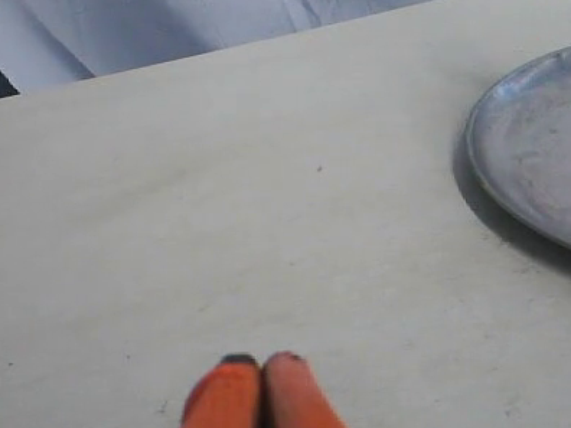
From the viewpoint of this shot, is the surface at <235, 278> under 0.6m away? Answer yes or no.

yes

Guess how far the surface at <532, 218> is from the lens. Answer in m.

about 0.383m

How far apart, point to point, are the surface at <240, 130> and the surface at <304, 215>? Answer in m.

about 0.124m

Where along the depth axis is the surface at <69, 98>, counting from the camera? Answer in m.

about 0.624m

how far away is the surface at <163, 395> from the camera in this shot
Answer in m.

about 0.338m

Depth comparison between the surface at <304, 215> and the surface at <18, 401>: which is farther?

the surface at <304, 215>

Work out how far the surface at <240, 130> is from the camera's viewpoint. Answer in m.

about 0.529m

Please give distance of the surface at <163, 395> from the surface at <18, 401>. Answer in m.

about 0.075m

